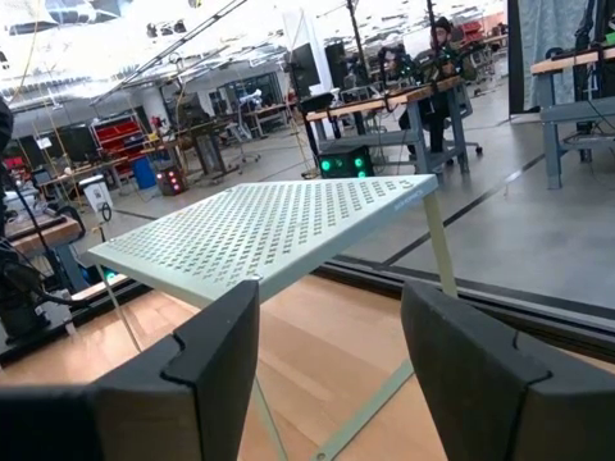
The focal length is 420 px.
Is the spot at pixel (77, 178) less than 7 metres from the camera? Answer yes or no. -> yes
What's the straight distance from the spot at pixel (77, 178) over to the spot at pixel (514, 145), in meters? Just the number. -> 4.61
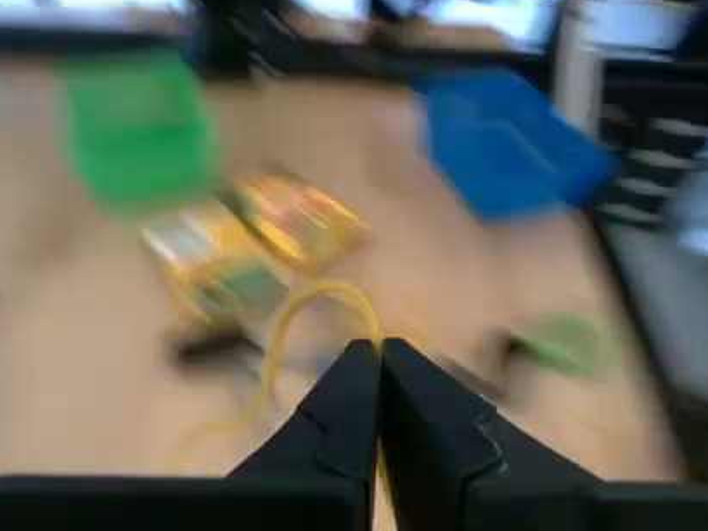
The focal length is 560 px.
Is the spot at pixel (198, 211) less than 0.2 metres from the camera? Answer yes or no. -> no
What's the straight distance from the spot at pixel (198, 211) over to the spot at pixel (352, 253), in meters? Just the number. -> 0.14
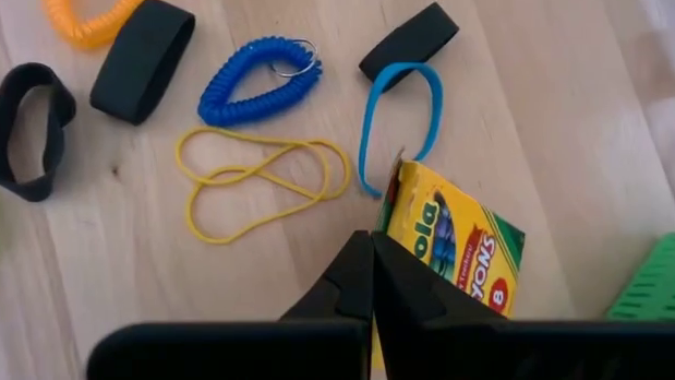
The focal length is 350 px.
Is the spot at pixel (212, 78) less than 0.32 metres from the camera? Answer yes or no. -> yes
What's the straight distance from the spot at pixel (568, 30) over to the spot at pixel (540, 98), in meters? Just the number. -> 0.05
